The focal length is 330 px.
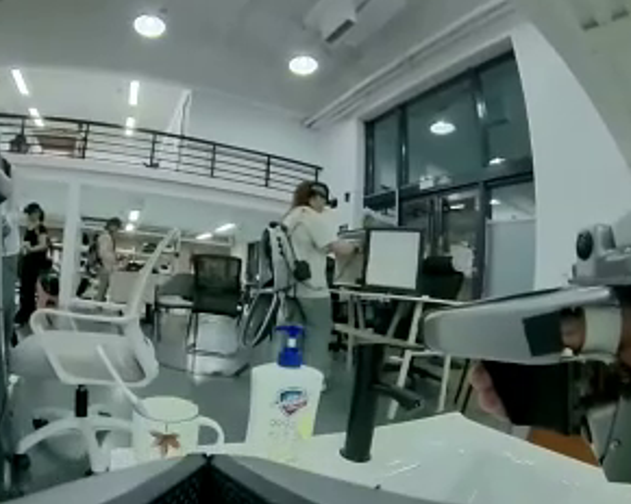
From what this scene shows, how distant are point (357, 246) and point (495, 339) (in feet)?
7.911

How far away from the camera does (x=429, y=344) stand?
0.645ft

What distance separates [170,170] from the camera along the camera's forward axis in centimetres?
544.2

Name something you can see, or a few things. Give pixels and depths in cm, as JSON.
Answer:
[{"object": "cup", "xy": [168, 433], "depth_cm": 27.3}]

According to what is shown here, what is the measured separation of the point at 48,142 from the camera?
4.582 meters

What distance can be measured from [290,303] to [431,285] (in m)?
1.369

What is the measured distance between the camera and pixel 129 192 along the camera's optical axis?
5109 millimetres

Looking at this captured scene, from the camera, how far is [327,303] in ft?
8.261

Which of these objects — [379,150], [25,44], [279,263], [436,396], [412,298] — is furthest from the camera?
[379,150]

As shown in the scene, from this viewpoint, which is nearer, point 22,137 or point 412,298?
point 412,298

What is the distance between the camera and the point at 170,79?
18.576ft

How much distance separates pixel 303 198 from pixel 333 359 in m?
1.809

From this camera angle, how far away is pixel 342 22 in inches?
182.86

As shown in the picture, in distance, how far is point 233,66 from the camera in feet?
19.367

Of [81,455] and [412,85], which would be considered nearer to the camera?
[81,455]

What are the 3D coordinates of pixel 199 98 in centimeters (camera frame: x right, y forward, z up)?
(-207.9, 595.4, 306.3)

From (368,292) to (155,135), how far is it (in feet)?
16.622

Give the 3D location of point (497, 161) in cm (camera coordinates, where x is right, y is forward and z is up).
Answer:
(270.9, 493.3, 134.4)
